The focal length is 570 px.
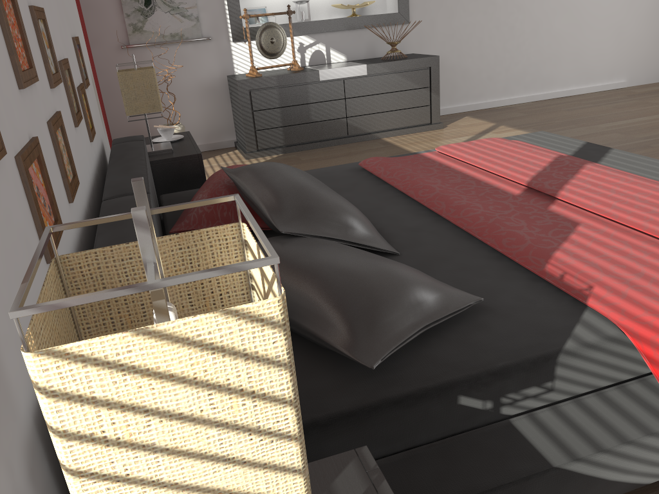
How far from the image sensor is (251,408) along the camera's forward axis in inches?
17.2

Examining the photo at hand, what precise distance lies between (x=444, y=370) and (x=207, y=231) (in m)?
0.79

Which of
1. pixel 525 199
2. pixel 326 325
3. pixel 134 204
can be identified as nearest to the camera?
pixel 326 325

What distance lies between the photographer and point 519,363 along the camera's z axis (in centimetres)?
121

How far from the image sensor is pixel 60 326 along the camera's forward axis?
499mm

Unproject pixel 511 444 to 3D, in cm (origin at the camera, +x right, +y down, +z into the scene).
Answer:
(37, 40, 116)

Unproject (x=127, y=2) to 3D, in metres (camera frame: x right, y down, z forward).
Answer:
(-1.55, -1.88, 4.38)

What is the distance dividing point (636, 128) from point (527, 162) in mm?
2463

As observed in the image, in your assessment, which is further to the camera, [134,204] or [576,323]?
[134,204]

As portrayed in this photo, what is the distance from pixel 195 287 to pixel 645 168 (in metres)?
2.34

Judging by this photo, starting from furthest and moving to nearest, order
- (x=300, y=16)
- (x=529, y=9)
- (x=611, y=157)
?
(x=529, y=9) > (x=300, y=16) > (x=611, y=157)

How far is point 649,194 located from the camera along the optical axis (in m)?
1.94

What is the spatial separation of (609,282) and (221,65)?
4.03 meters

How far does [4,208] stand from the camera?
2.77ft

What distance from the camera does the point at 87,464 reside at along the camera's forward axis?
0.41 m

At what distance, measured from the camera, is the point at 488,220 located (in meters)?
1.87

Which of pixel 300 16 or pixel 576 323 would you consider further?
pixel 300 16

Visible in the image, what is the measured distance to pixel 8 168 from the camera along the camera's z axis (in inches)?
36.0

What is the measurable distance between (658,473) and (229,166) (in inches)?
72.1

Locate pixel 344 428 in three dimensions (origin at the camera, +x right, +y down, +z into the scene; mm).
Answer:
(29, 351, 1107)

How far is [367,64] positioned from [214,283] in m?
4.28

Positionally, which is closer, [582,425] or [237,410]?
[237,410]

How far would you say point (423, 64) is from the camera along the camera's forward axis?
4713mm
